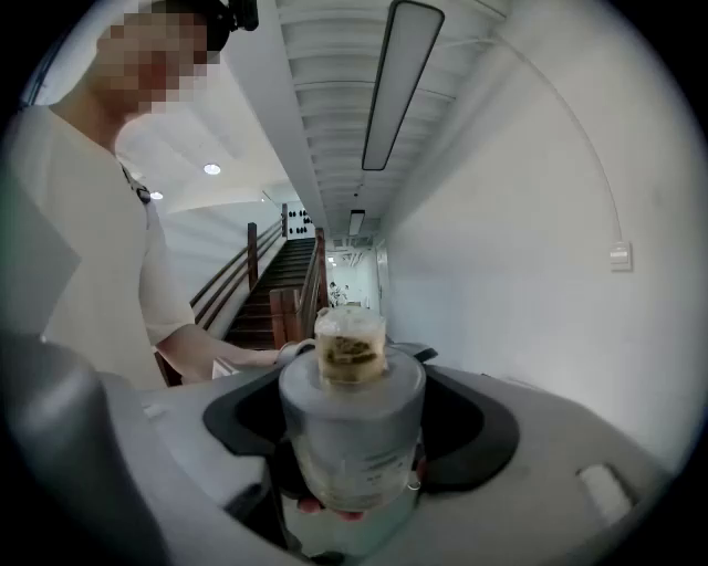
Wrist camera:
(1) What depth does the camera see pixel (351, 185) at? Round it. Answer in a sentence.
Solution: Judging by eye, pixel (351, 185) is 2.5 metres from the camera.
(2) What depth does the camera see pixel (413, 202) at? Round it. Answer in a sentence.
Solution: Judging by eye, pixel (413, 202) is 2.3 metres from the camera.
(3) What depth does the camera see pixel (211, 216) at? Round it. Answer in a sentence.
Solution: Judging by eye, pixel (211, 216) is 2.5 metres from the camera.
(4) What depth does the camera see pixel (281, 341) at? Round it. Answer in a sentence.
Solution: Judging by eye, pixel (281, 341) is 1.2 metres from the camera.
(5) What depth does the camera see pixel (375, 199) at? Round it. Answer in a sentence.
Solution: Judging by eye, pixel (375, 199) is 3.1 metres from the camera.
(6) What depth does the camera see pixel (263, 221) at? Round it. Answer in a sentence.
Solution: Judging by eye, pixel (263, 221) is 4.6 metres from the camera.
